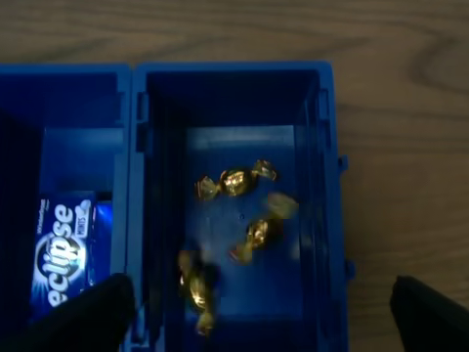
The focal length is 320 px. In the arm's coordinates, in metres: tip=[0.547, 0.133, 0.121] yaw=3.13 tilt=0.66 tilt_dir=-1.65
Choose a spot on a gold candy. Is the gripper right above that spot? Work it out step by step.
Gold candy: pixel (196, 291)
Going straight down, the gripper lands at: (258, 252)
Gap right in the picture ≈ -0.038 m
Gap up in the picture ≈ -0.024 m
Picture right, in the arm's axes = (cos(yaw), sin(yaw)) = (cos(3.13), sin(3.13)) = (-1.000, 0.012)
Picture up, in the arm's axes = (-sin(yaw), cos(yaw)) = (-0.012, -1.000)
Move = gap right × picture right + gap up × picture up = -0.038 × (-1.000, 0.012) + (-0.024) × (-0.012, -1.000) = (0.038, 0.024) m
New position = tip + move = (0.547, 0.133) + (0.038, 0.024) = (0.585, 0.157) m
Length of the move = √(0.038² + 0.024²) = 0.045 m
Lined up (within 0.02 m)? 0.045 ≥ 0.02, so no
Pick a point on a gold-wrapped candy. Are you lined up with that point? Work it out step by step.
Gold-wrapped candy: pixel (235, 184)
Going straight down, the gripper lands at: (258, 252)
Gap right in the picture ≈ -0.017 m
Gap up in the picture ≈ 0.046 m
Picture right, in the arm's axes = (cos(yaw), sin(yaw)) = (cos(3.13), sin(3.13)) = (-1.000, 0.012)
Picture up, in the arm's axes = (-sin(yaw), cos(yaw)) = (-0.012, -1.000)
Move = gap right × picture right + gap up × picture up = -0.017 × (-1.000, 0.012) + 0.046 × (-0.012, -1.000) = (0.016, -0.046) m
New position = tip + move = (0.547, 0.133) + (0.016, -0.046) = (0.563, 0.087) m
Length of the move = √(0.016² + (-0.046)²) = 0.049 m
Lined up (within 0.02 m)? 0.049 ≥ 0.02, so no
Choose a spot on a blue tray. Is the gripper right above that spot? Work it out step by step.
Blue tray: pixel (107, 128)
Going straight down, the gripper lands at: (258, 252)
Gap right in the picture ≈ -0.110 m
Gap up in the picture ≈ 0.084 m
Picture right, in the arm's axes = (cos(yaw), sin(yaw)) = (cos(3.13), sin(3.13)) = (-1.000, 0.012)
Picture up, in the arm's axes = (-sin(yaw), cos(yaw)) = (-0.012, -1.000)
Move = gap right × picture right + gap up × picture up = -0.110 × (-1.000, 0.012) + 0.084 × (-0.012, -1.000) = (0.109, -0.085) m
New position = tip + move = (0.547, 0.133) + (0.109, -0.085) = (0.656, 0.048) m
Length of the move = √(0.109² + (-0.085)²) = 0.138 m
Lined up (within 0.02 m)? 0.138 ≥ 0.02, so no
